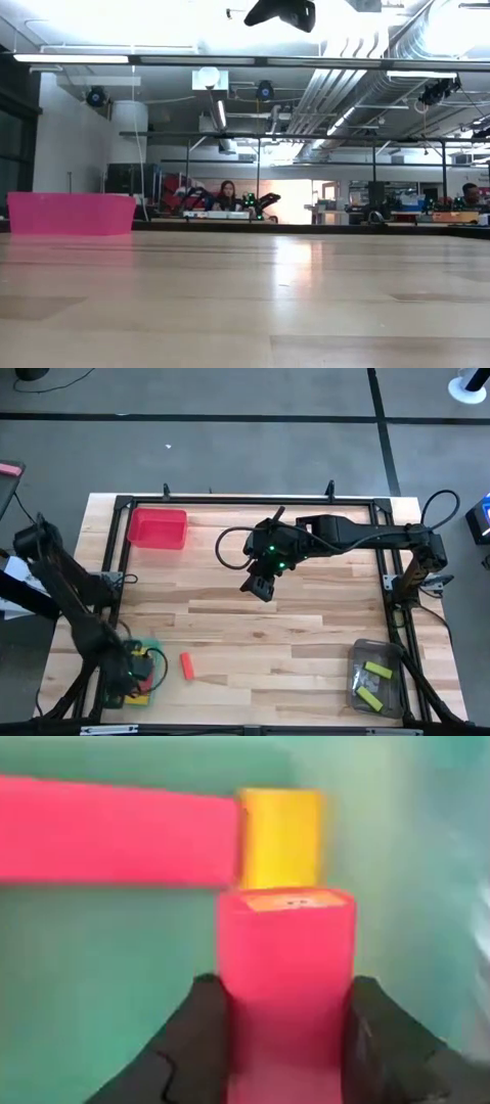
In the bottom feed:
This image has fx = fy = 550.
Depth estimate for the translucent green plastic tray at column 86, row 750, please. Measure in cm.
The translucent green plastic tray at column 86, row 750 sits about 13.3 centimetres away.
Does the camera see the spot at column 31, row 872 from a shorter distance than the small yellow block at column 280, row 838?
yep
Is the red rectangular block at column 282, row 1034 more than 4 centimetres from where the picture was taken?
yep
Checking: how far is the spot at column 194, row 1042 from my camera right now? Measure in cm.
Approximately 7.6 centimetres.
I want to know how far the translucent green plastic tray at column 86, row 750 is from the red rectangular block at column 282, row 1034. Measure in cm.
Approximately 8.7 centimetres.
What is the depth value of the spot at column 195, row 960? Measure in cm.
15.6 centimetres or so.
